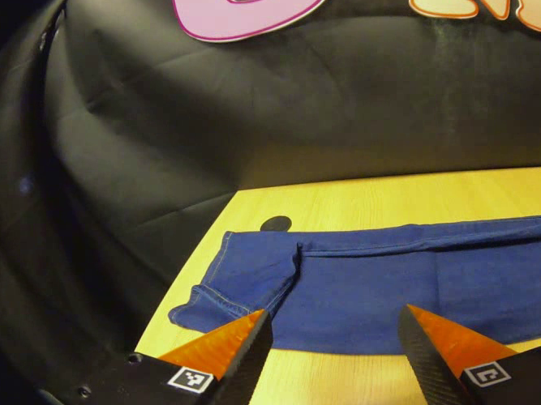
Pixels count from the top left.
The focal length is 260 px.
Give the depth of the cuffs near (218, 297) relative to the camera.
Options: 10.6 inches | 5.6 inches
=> 10.6 inches
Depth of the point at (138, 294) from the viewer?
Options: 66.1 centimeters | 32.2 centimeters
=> 66.1 centimeters
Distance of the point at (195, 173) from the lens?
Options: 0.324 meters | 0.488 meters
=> 0.488 meters
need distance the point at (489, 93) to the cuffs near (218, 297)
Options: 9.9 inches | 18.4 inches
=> 18.4 inches
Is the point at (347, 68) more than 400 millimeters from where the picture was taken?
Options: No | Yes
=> No
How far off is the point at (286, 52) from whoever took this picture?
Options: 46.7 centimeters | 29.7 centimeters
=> 29.7 centimeters
